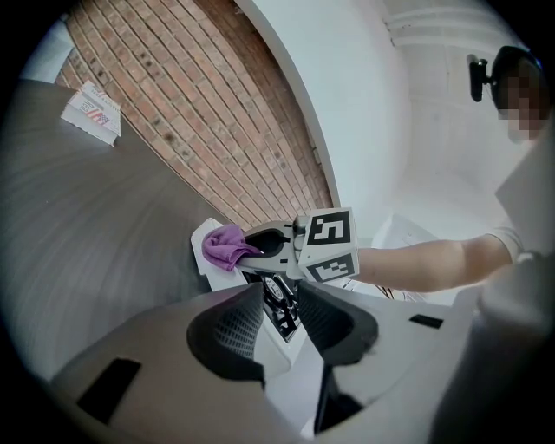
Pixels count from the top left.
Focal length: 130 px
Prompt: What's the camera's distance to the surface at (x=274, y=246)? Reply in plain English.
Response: The surface at (x=274, y=246) lies at roughly 9.4 in from the camera.

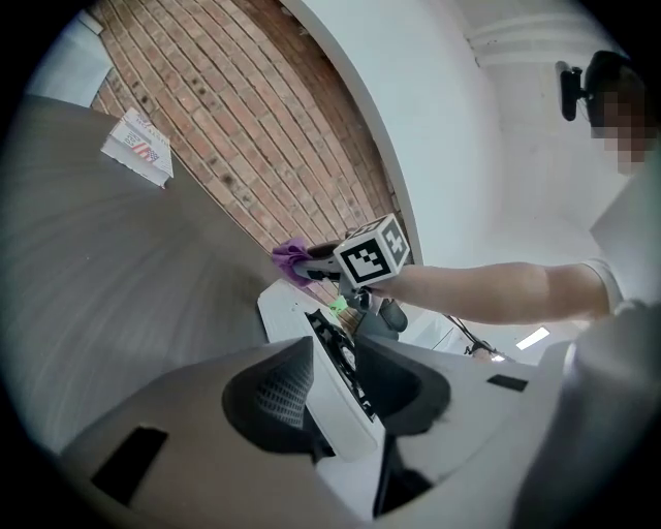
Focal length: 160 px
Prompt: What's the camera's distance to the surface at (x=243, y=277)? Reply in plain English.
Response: The surface at (x=243, y=277) lies at roughly 13.4 in from the camera.

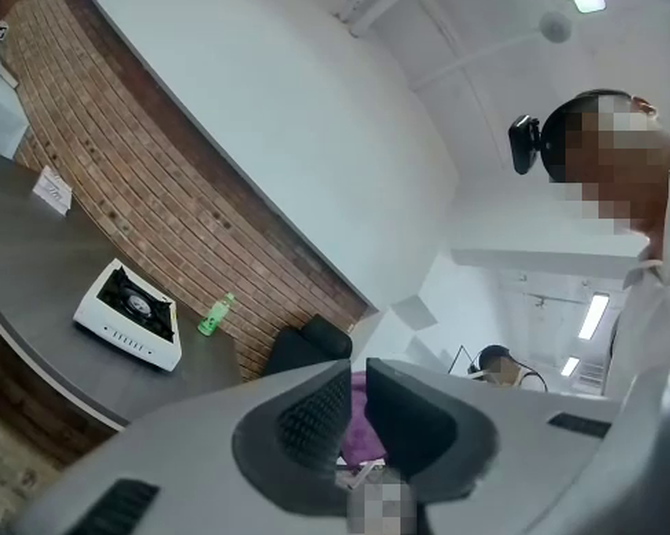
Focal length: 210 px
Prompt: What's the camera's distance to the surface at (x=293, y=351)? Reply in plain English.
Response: The surface at (x=293, y=351) lies at roughly 44.4 in from the camera.

